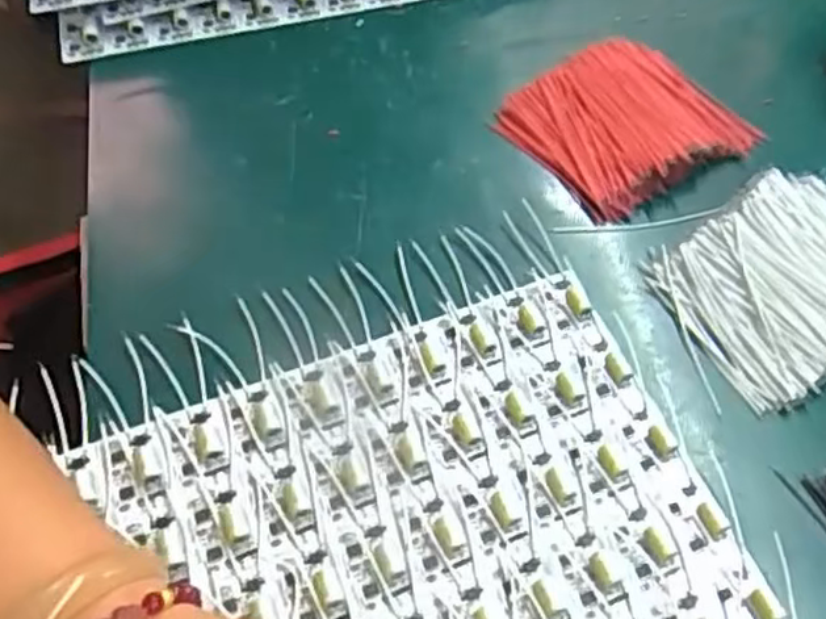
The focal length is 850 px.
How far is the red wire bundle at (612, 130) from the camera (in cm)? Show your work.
Edges: (492, 126), (762, 139)
Physical size ≈ 13.4 cm
Apparent size = √((762 − 492)² + (139 − 126)²) = 270 px
Depth = focal length × physical size ÷ apparent size = 850 × 13.4 ÷ 270 = 42.2 cm
